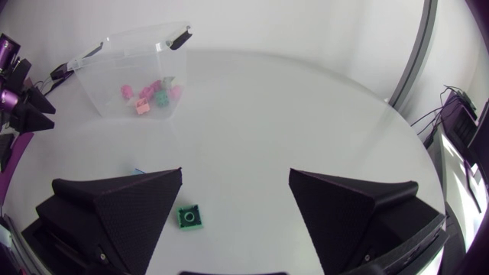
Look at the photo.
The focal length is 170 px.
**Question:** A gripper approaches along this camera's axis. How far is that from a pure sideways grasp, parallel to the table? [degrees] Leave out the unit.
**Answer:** 48

